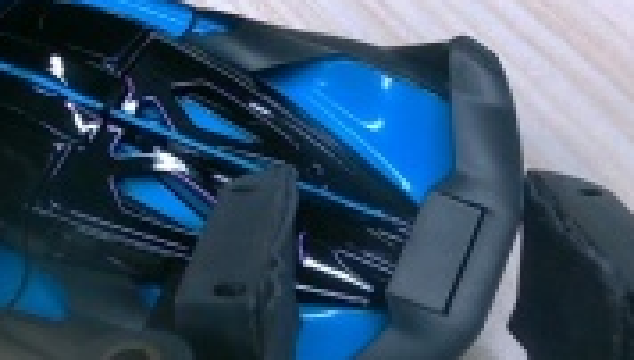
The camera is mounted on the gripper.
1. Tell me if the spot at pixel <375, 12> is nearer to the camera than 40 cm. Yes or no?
yes
